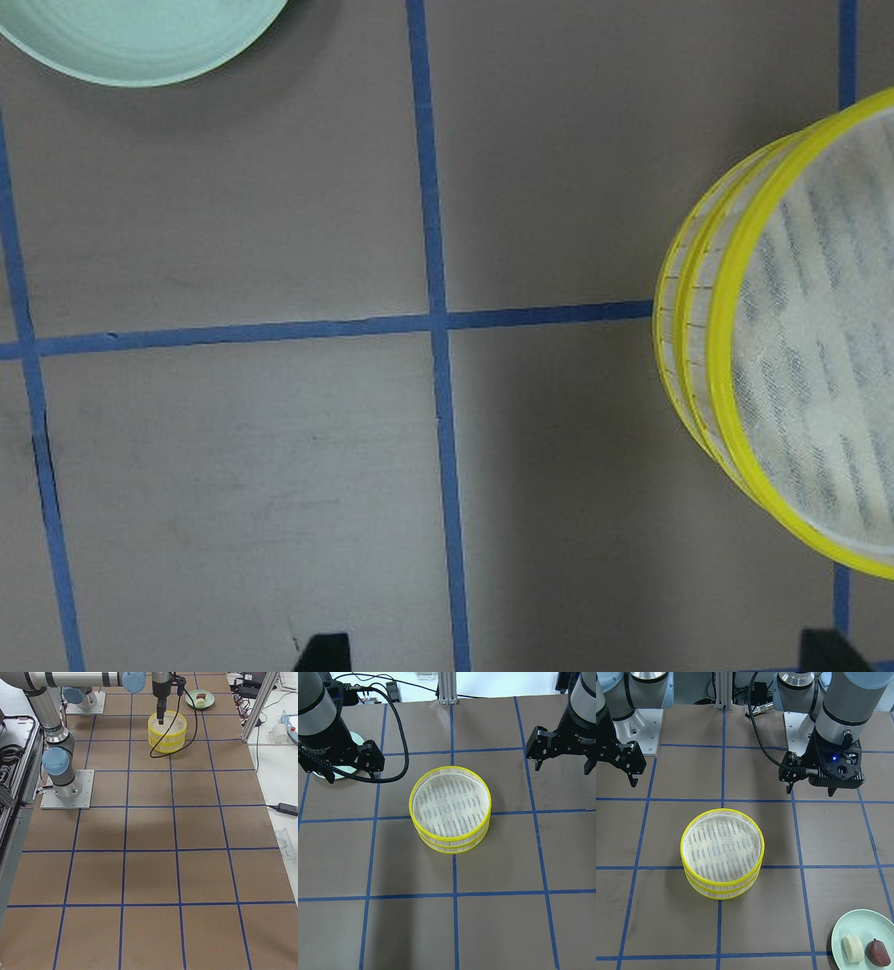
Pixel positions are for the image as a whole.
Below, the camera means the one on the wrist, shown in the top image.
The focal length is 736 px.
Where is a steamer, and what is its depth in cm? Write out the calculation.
Pixel: (868, 319)
Endpoints: (835, 115), (835, 559)
Apparent size = 559 - 115 = 444 px
Real size ≈ 19.9 cm
Depth = focal length · real size / apparent size = 736 · 19.9 / 444 = 33.0 cm
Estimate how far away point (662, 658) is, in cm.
46.7
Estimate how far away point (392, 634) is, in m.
0.462
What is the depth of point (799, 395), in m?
0.354
